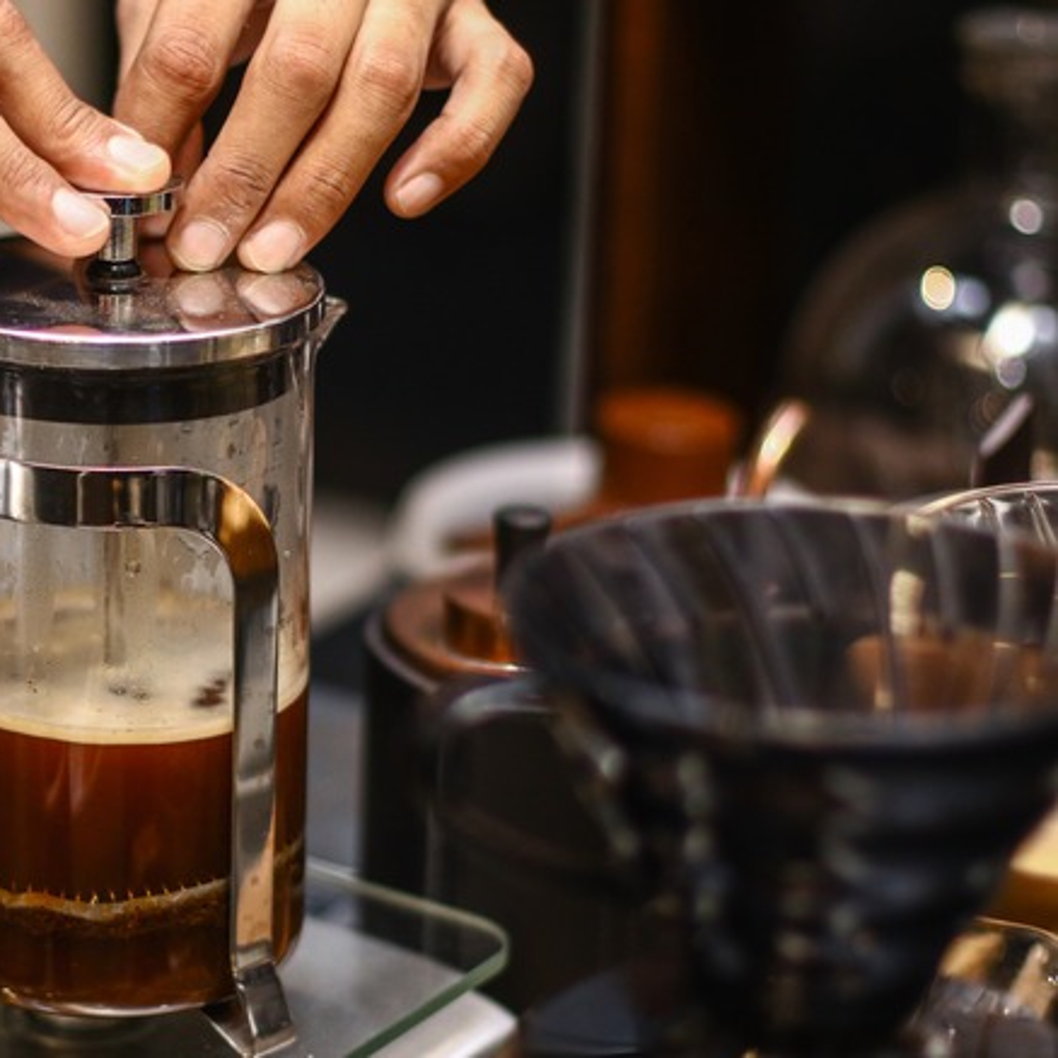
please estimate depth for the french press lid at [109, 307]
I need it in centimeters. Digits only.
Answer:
76.1
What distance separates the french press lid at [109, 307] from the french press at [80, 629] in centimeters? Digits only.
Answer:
7.3
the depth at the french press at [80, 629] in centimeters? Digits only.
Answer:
77.1
